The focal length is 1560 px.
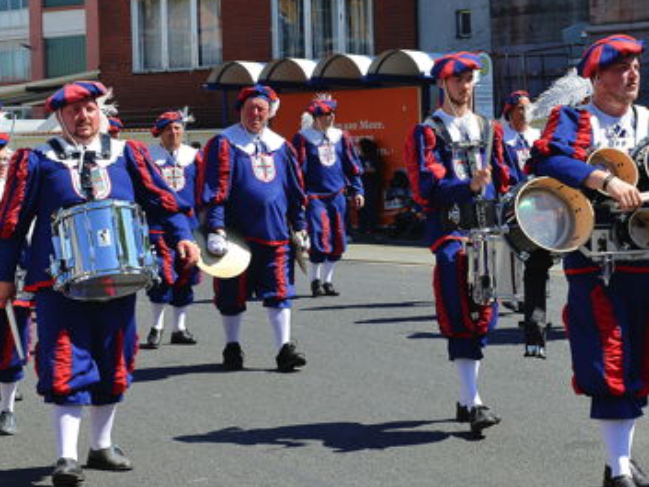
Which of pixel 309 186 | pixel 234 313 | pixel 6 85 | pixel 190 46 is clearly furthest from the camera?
pixel 6 85

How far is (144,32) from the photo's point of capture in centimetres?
4576

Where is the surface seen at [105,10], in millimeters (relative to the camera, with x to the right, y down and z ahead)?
(-6349, -6803, 45950)

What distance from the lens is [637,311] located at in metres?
6.95

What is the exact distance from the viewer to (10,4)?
70258 millimetres

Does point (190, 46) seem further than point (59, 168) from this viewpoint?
Yes

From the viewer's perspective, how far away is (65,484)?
25.4 feet

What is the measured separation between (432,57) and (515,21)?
24.0ft

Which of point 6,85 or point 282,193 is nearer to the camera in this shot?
point 282,193

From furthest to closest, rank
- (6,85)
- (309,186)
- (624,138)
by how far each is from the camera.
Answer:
1. (6,85)
2. (309,186)
3. (624,138)

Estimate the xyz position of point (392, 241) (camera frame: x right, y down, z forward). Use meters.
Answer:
(1.32, -0.04, 30.22)

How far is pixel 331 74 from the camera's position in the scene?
107 ft

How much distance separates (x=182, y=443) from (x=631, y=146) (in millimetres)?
3325

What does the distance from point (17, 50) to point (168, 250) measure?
208ft

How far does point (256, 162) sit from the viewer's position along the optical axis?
1213 cm

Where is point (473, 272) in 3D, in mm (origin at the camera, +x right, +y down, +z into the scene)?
(789, 156, 8261)

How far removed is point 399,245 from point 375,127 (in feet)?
8.50

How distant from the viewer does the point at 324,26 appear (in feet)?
136

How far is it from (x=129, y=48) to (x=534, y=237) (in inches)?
1575

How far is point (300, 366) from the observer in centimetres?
1184

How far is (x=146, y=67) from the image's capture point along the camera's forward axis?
45593mm

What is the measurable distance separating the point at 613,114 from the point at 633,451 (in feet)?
6.59

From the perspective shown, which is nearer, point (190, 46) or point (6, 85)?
point (190, 46)
